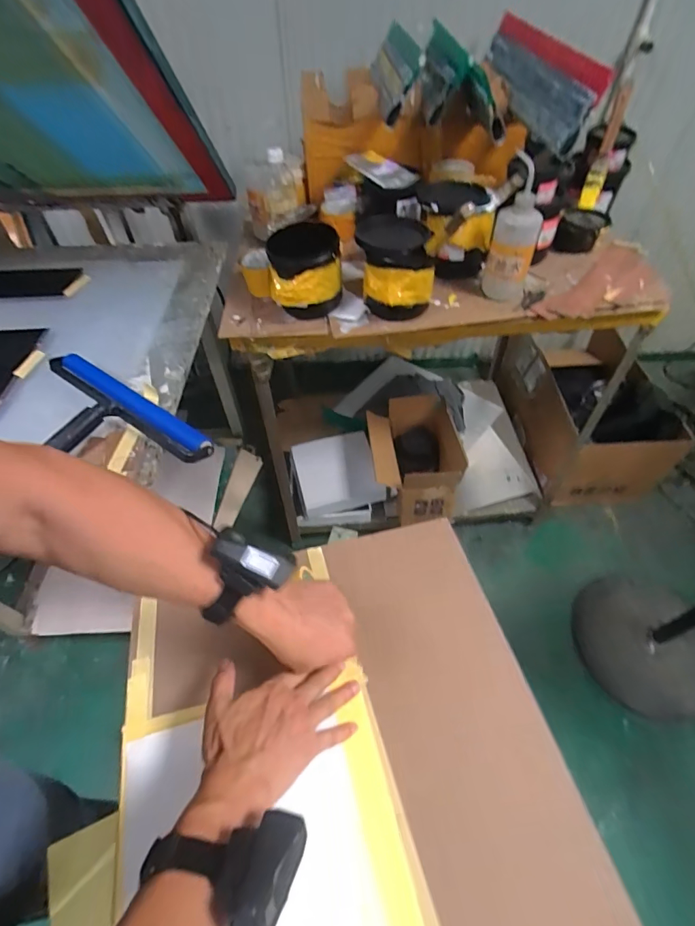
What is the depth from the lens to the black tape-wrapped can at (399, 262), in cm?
77.2
